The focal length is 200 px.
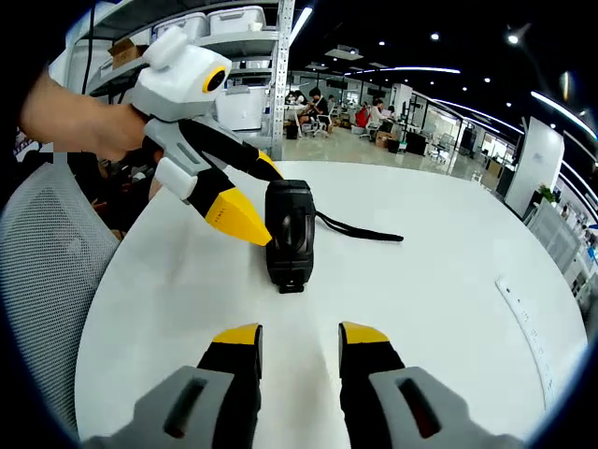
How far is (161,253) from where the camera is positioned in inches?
8.18

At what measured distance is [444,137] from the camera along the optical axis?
4.152 metres

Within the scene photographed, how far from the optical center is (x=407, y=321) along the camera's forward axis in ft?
0.534

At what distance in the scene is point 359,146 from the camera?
384.2cm

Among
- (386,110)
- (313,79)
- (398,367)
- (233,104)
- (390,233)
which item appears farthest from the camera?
(313,79)

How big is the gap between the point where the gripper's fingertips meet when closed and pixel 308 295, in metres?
0.060

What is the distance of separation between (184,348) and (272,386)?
0.081 meters

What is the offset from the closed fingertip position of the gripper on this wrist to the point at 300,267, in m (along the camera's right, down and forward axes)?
(-0.006, -0.029, 0.048)

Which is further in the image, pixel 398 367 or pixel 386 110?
pixel 386 110

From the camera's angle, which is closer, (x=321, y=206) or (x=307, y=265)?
(x=307, y=265)

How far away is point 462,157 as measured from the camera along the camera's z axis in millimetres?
4174

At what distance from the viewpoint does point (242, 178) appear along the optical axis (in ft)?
1.282

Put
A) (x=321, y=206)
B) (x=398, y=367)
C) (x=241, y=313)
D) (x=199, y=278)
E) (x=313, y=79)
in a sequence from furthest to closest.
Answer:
(x=313, y=79), (x=321, y=206), (x=199, y=278), (x=241, y=313), (x=398, y=367)

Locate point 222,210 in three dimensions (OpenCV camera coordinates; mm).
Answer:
(-46, -13, 108)

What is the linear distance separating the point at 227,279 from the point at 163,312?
8.0 centimetres

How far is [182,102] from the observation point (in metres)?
0.102

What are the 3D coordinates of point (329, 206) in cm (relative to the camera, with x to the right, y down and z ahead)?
(4.4, -4.1, 31.9)

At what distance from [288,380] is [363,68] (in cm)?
684.4

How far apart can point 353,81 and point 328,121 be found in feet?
8.356

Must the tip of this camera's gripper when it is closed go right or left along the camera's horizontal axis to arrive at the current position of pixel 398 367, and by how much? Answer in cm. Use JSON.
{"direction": "right", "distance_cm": 3.5}

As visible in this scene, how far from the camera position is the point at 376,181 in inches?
16.72

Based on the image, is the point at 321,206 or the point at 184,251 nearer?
the point at 184,251

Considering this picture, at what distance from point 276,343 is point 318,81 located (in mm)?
6391

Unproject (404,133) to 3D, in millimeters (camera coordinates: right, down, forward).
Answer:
(2446, -2365, 3888)

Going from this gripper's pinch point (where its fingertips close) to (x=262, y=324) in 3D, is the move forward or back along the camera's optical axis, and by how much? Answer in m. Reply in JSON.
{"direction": "forward", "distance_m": 0.032}

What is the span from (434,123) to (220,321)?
21.459 ft

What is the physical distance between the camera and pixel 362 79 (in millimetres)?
4555
